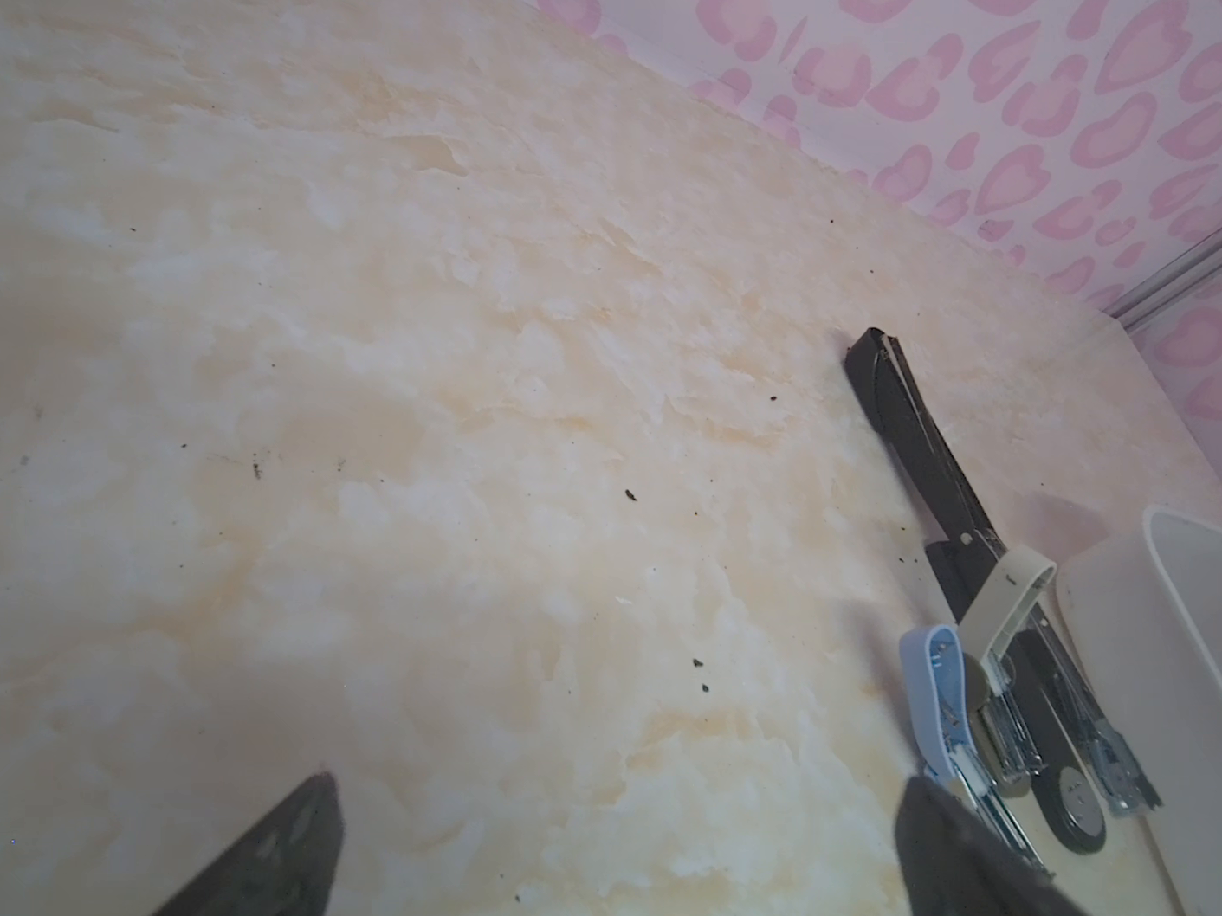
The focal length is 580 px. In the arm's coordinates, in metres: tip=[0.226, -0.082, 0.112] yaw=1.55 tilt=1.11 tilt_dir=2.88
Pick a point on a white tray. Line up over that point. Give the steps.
White tray: at (1220, 699)
Where the gripper would land: (453, 851)
Offset right in the image: about 0.344 m
Offset up in the image: about 0.059 m
Image right, in the arm's axes = (cos(yaw), sin(yaw)) = (cos(1.55), sin(1.55)) = (0.021, 1.000)
Image up, in the arm's axes = (-sin(yaw), cos(yaw)) = (-1.000, 0.021)
Move = offset right * image right + offset up * image up = 0.344 * (0.021, 1.000) + 0.059 * (-1.000, 0.021) = (-0.052, 0.345) m
Goal = tip + move = (0.226, -0.082) + (-0.052, 0.345) = (0.174, 0.263) m
Distance to move = sqrt((-0.052)^2 + 0.345^2) = 0.349 m
Lined up before the move (within 0.02 m)? 0.349 >= 0.02, so no
